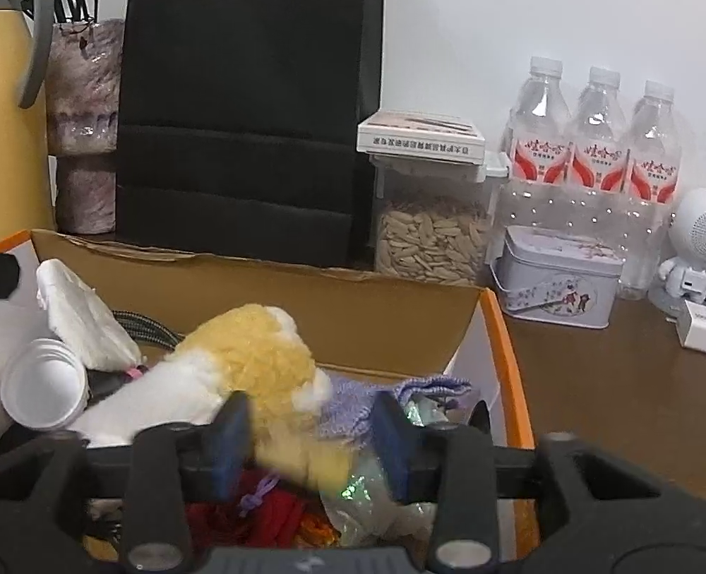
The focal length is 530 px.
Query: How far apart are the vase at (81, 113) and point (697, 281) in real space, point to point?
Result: 26.5 inches
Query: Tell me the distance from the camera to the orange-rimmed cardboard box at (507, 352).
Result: 9.4 inches
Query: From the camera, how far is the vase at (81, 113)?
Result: 18.8 inches
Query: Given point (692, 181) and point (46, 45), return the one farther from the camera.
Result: point (692, 181)
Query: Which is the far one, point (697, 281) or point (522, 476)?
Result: point (697, 281)
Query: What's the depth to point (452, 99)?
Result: 20.6 inches
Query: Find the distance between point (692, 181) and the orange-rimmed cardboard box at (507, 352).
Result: 16.6 inches
